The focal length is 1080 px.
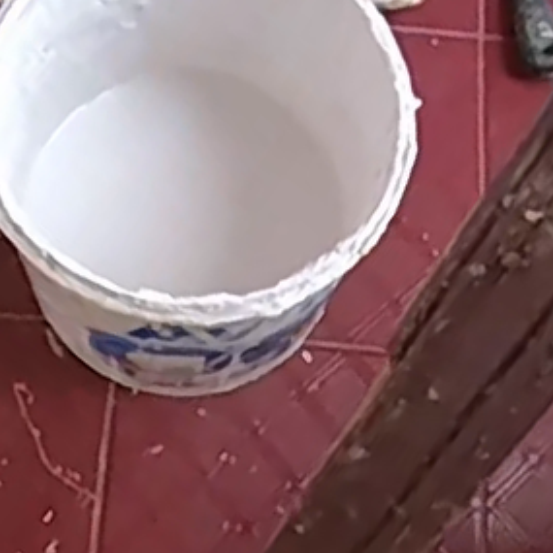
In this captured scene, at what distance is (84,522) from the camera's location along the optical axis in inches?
22.27

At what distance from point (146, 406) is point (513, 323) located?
354 mm

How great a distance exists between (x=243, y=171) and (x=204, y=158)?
0.023m

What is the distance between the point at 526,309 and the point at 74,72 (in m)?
0.343

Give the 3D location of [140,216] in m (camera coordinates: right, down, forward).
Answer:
(-0.074, -0.033, 0.586)

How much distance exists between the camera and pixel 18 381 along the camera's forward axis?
582 millimetres

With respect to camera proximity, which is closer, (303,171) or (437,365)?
(437,365)

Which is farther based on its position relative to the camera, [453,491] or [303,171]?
[303,171]

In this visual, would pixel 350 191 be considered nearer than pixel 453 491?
No

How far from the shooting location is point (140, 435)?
1.907 feet

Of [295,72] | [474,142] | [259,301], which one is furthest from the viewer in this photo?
[474,142]

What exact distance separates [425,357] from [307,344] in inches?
12.80

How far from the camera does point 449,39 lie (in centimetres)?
67.0

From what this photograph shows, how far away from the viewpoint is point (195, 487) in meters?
0.578

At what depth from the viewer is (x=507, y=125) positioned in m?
0.653

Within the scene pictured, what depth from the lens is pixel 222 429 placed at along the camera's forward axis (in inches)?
23.09

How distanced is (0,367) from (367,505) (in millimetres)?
331

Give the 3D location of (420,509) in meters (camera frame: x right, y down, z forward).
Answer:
(0.037, 0.060, 0.287)

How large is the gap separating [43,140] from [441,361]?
33.2 centimetres

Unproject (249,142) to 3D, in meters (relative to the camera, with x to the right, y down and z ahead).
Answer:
(-0.015, -0.073, 0.585)

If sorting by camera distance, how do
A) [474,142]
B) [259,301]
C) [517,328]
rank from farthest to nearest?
[474,142], [259,301], [517,328]

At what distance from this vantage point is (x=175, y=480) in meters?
0.578

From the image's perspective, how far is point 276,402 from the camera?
59.1cm
